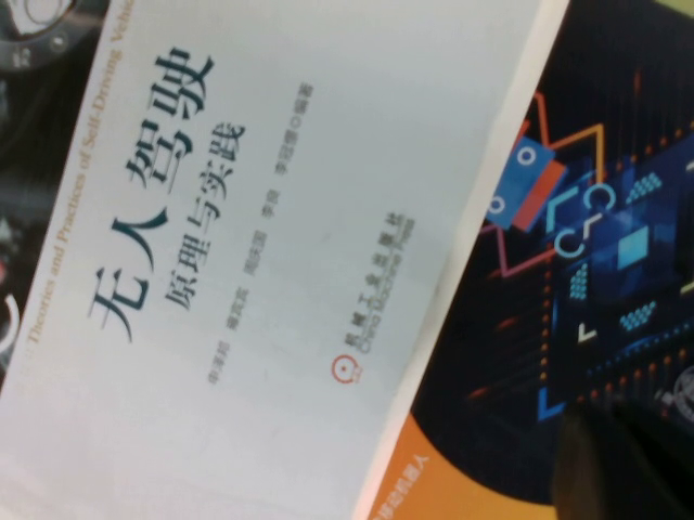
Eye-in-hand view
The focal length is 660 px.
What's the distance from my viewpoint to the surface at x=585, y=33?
approximately 15 cm

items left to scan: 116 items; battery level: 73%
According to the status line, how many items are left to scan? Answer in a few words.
116 items

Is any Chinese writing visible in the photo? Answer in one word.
Yes

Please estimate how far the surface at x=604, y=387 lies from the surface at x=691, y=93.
approximately 7 cm

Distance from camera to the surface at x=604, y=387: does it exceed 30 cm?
no

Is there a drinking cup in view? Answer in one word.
No

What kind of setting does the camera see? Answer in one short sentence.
It is a close view of printed book covers lying next to each other.

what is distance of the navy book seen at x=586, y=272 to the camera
approximately 15 cm

